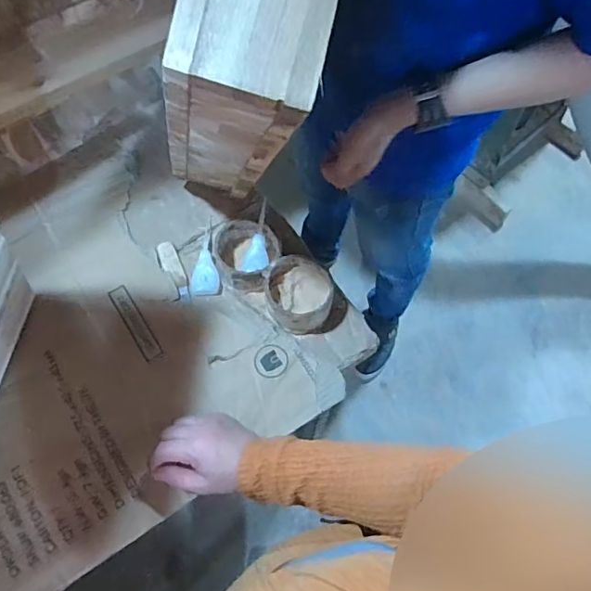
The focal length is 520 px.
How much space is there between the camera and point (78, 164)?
0.76 metres

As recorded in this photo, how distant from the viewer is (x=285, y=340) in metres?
0.63

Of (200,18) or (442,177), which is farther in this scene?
(442,177)

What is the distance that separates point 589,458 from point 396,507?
1335mm

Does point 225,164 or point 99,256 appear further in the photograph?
point 99,256

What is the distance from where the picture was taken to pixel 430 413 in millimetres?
1451

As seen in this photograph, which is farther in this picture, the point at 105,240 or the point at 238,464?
the point at 105,240

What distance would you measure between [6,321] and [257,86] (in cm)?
41.5

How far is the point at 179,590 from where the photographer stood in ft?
3.93

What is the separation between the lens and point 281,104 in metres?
0.34

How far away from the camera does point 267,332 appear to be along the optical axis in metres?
0.63

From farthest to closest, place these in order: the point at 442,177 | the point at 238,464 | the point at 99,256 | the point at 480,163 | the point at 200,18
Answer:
the point at 480,163 > the point at 442,177 > the point at 99,256 > the point at 238,464 > the point at 200,18

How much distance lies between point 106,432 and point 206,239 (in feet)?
0.89

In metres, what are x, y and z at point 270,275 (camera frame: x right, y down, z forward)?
(-0.030, -0.024, 0.622)

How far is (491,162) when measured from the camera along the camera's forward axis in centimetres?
160.6

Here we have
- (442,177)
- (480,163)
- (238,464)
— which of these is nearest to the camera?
(238,464)

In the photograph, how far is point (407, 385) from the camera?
1474 millimetres

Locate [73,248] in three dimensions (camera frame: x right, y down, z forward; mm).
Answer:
(-290, -62, 681)

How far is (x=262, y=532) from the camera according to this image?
120.6 centimetres

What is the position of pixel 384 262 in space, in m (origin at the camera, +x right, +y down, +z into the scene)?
(0.188, -0.070, 1.085)

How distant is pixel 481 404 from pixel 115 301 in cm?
115.1

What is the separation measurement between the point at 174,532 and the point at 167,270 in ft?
2.77

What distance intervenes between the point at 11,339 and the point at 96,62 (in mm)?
363
